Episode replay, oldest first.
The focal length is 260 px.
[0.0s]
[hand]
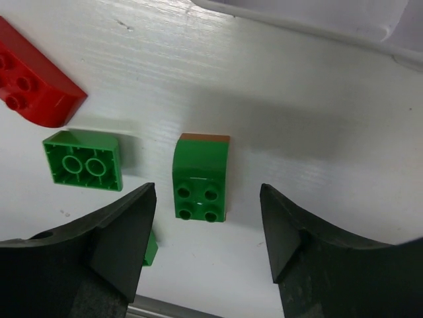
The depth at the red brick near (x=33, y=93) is 15.1 cm.
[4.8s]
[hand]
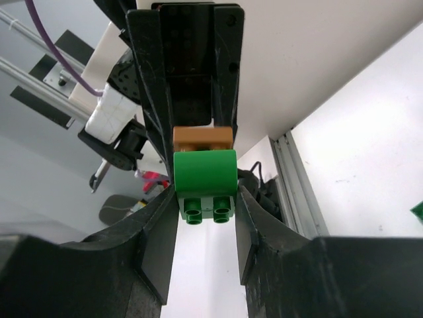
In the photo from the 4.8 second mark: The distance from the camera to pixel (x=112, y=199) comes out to 285.1 cm.
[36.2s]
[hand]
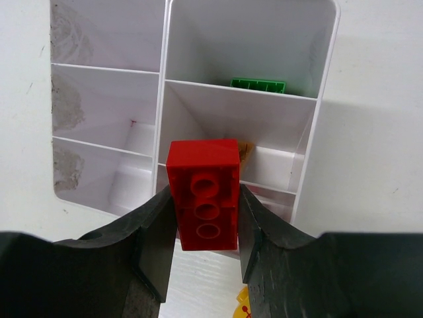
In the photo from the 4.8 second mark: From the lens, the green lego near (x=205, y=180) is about 13.2 cm away.
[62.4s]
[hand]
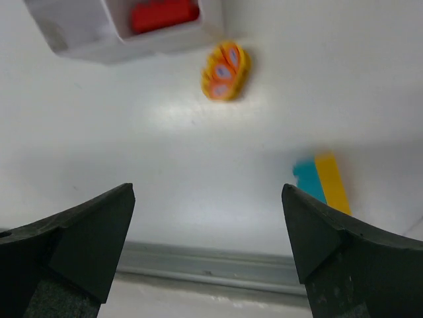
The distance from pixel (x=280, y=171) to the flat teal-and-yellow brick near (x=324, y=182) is 5.6 cm.
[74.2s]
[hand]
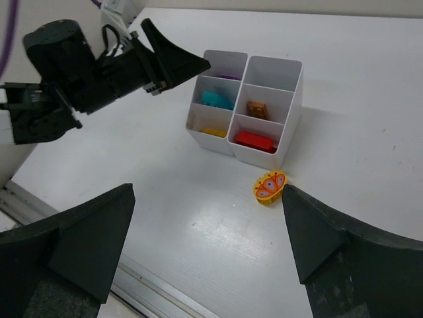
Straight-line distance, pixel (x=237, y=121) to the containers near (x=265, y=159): 8.4 cm.
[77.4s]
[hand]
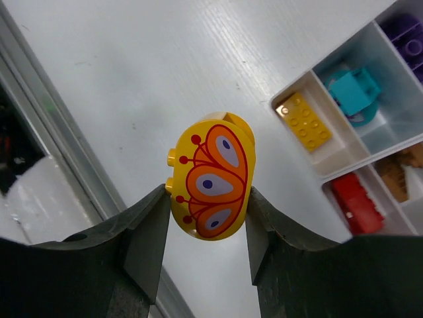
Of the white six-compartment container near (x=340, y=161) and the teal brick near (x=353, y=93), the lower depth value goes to the teal brick.
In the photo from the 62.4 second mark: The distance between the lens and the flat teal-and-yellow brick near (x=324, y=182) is 25.6 cm.
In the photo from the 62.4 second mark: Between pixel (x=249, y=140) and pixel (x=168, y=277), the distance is 24.5 cm.
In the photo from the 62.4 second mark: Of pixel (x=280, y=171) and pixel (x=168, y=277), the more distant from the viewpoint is pixel (x=168, y=277).
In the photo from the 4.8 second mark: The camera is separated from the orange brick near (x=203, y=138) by 14.2 cm.
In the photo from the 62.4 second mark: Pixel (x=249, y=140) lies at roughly 30.8 cm from the camera.
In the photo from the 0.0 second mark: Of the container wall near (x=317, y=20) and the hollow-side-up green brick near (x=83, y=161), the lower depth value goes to the container wall.
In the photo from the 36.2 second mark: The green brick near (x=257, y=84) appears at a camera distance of 22.2 cm.
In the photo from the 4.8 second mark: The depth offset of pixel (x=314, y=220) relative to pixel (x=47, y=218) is -201.9 cm.
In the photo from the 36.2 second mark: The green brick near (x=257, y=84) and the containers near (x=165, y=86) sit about 9.1 cm from each other.
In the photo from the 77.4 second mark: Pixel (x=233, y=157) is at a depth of 12.0 cm.
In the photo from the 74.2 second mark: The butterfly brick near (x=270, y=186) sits 44.2 cm from the camera.
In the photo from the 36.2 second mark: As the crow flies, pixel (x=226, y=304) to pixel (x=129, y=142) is 18.9 cm.
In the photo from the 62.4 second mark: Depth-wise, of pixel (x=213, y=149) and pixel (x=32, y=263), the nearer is pixel (x=32, y=263).
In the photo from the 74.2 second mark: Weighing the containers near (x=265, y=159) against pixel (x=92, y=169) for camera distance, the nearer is the containers near (x=265, y=159).
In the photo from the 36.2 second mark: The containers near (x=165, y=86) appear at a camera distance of 16.4 cm.
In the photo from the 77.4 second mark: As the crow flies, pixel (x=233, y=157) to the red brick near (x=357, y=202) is 19.9 cm.
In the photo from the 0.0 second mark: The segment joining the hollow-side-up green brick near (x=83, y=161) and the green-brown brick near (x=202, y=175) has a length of 7.8 cm.
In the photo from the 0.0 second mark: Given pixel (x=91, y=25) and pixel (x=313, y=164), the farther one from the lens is pixel (x=313, y=164).
